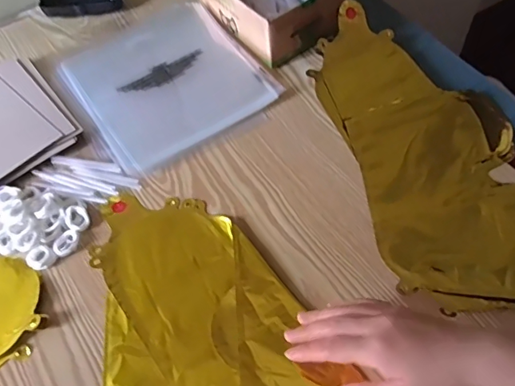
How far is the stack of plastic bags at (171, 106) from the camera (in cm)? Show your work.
Edges: (93, 125), (241, 47)
Physical size ~ 20.8 cm
Size in pixels = sqrt((241 - 93)**2 + (125 - 47)**2) = 167 px
Focal length ~ 460 px
Distance from the camera = focal length * physical size / size in pixels = 460 * 20.8 / 167 = 57.3 cm
